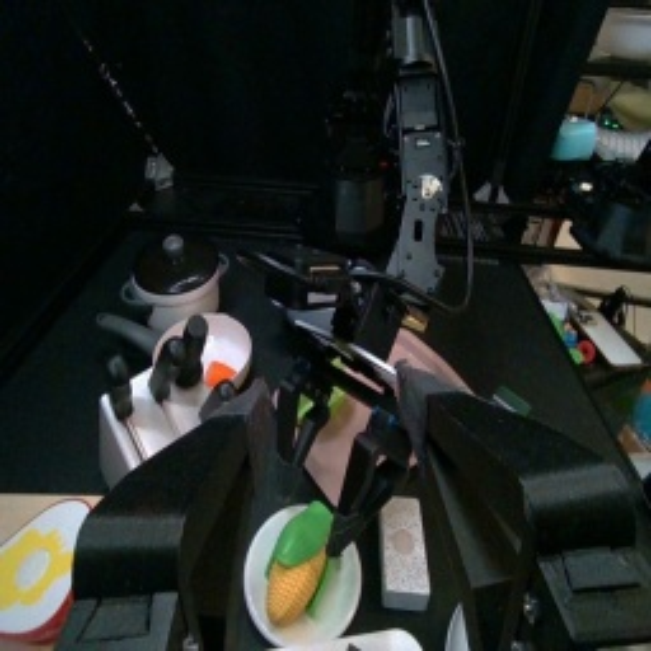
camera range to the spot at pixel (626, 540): 7.2 cm
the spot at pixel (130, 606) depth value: 6.9 cm
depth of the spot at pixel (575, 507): 7.1 cm
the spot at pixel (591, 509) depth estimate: 7.1 cm
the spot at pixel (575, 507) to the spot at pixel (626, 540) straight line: 1.0 cm
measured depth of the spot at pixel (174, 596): 6.9 cm
